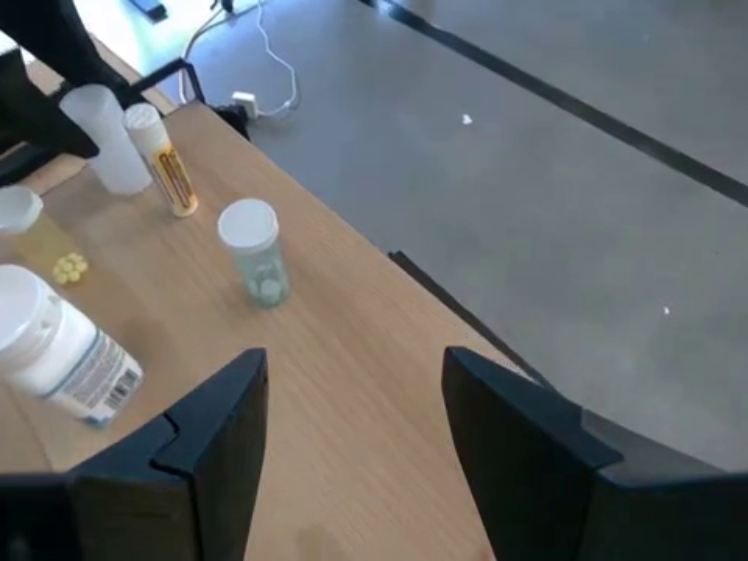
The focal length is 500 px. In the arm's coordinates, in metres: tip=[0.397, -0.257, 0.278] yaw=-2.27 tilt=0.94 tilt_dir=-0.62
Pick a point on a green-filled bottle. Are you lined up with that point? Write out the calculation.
Green-filled bottle: at (254, 248)
Spot straight below the gripper: (373, 489)
Error right in the image ≈ -0.046 m
Error up in the image ≈ 0.088 m
Image right, in the arm's axes = (cos(yaw), sin(yaw)) = (cos(-2.27), sin(-2.27)) = (-0.644, -0.765)
Image up, in the arm's axes = (-sin(yaw), cos(yaw)) = (0.765, -0.644)
Move = error right × image right + error up × image up = -0.046 × (-0.644, -0.765) + 0.088 × (0.765, -0.644) = (0.097, -0.021) m
Target = tip + move = (0.397, -0.257) + (0.097, -0.021) = (0.494, -0.278) m
Distance to move = √(0.097² + (-0.021)²) = 0.099 m
Lined up (within 0.02 m)? 0.099 ≥ 0.02, so no
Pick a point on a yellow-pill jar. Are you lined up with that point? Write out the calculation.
Yellow-pill jar: at (41, 236)
Spot straight below the gripper: (373, 489)
Error right in the image ≈ -0.159 m
Error up in the image ≈ 0.113 m
Image right, in the arm's axes = (cos(yaw), sin(yaw)) = (cos(-2.27), sin(-2.27)) = (-0.644, -0.765)
Image up, in the arm's axes = (-sin(yaw), cos(yaw)) = (0.765, -0.644)
Move = error right × image right + error up × image up = -0.159 × (-0.644, -0.765) + 0.113 × (0.765, -0.644) = (0.189, 0.049) m
Target = tip + move = (0.397, -0.257) + (0.189, 0.049) = (0.586, -0.208) m
Distance to move = √(0.189² + 0.049²) = 0.195 m
Lined up (within 0.02 m)? 0.195 ≥ 0.02, so no
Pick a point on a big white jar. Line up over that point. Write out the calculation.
Big white jar: at (33, 337)
Spot straight below the gripper: (373, 489)
Error right in the image ≈ -0.122 m
Error up in the image ≈ 0.039 m
Image right, in the arm's axes = (cos(yaw), sin(yaw)) = (cos(-2.27), sin(-2.27)) = (-0.644, -0.765)
Image up, in the arm's axes = (-sin(yaw), cos(yaw)) = (0.765, -0.644)
Move = error right × image right + error up × image up = -0.122 × (-0.644, -0.765) + 0.039 × (0.765, -0.644) = (0.108, 0.068) m
Target = tip + move = (0.397, -0.257) + (0.108, 0.068) = (0.505, -0.189) m
Distance to move = √(0.108² + 0.068²) = 0.128 m
Lined up before moving (within 0.02 m)? 0.128 ≥ 0.02, so no
